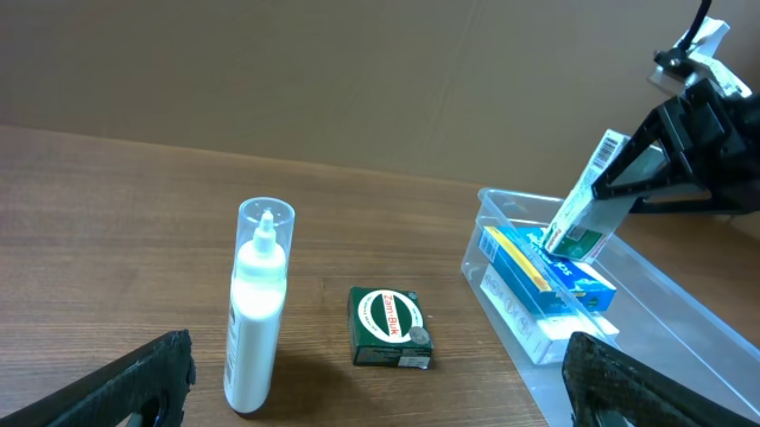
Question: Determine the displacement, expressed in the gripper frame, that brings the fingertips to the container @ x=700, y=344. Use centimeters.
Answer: Right 25.4 centimetres / down 15.4 centimetres / forward 15.6 centimetres.

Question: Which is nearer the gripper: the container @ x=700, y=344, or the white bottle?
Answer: The white bottle.

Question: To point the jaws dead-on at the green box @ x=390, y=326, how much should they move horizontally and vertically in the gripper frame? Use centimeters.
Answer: Right 0.8 centimetres / down 14.6 centimetres.

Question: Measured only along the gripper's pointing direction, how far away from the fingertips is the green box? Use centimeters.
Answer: 16.8 centimetres.

